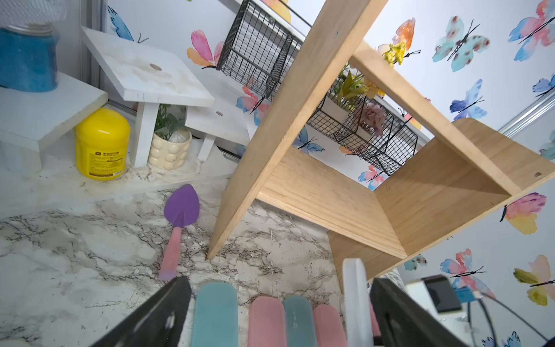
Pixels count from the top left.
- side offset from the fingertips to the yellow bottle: 12in left
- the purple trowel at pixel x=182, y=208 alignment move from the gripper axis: 9in left and 7in down
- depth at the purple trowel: 17in
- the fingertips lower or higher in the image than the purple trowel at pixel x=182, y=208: lower
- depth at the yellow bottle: 13in
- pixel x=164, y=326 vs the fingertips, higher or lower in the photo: lower
